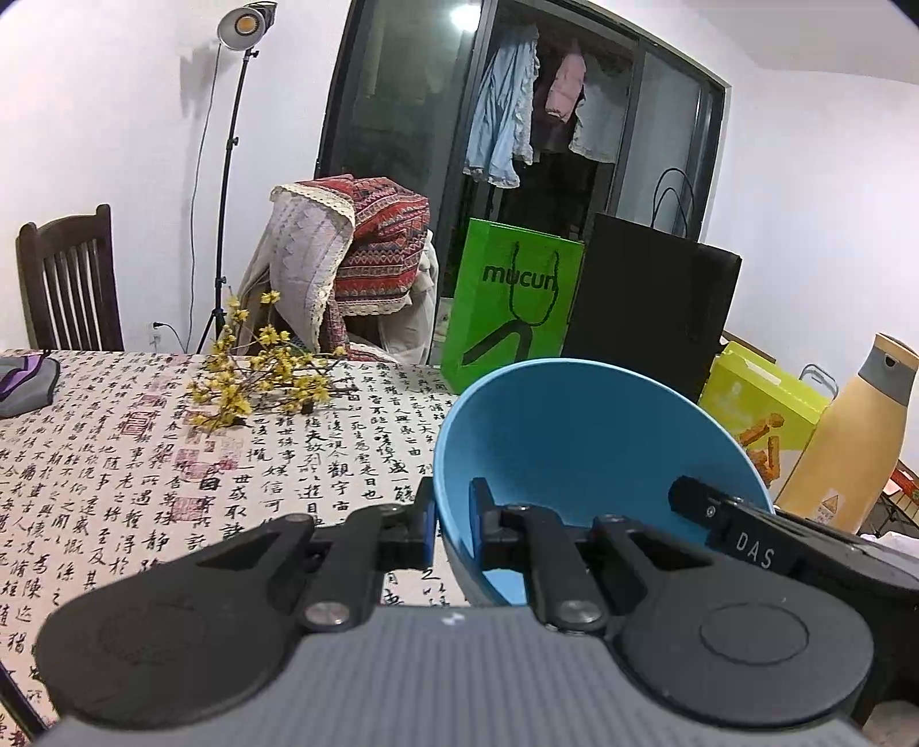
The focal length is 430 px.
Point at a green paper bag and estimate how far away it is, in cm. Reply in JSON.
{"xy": [518, 276], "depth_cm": 64.9}
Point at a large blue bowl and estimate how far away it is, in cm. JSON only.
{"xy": [585, 439], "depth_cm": 21.8}
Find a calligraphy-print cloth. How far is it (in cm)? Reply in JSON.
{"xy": [109, 486], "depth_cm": 34.4}
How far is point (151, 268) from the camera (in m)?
1.36
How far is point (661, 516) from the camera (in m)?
0.20
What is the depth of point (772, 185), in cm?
210.4
